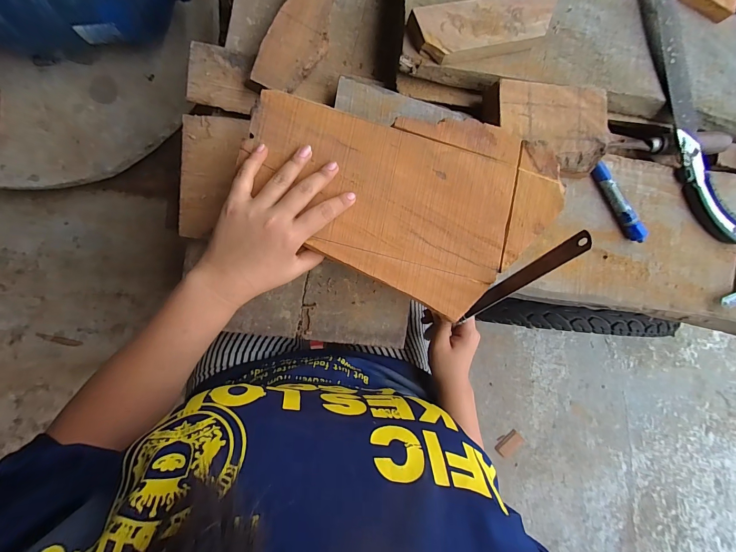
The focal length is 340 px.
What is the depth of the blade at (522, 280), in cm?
36.1
